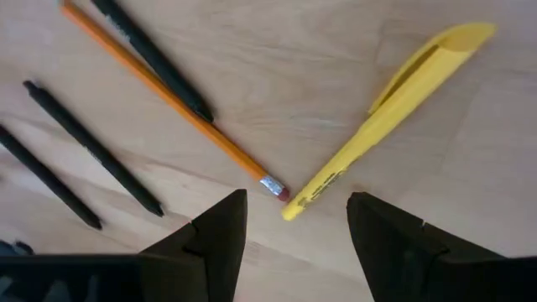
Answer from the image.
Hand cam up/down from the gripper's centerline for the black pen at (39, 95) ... up
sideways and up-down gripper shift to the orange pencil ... 0.11 metres left and 0.06 metres up
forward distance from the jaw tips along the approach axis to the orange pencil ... 0.08 metres
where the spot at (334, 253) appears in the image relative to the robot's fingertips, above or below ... below
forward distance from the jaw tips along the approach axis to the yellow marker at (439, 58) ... 0.02 metres
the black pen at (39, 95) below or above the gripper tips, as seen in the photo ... above
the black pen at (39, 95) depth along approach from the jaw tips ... 0.11 metres
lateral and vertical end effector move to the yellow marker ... 0.06 metres right and 0.05 metres up
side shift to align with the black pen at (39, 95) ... 0.19 metres left
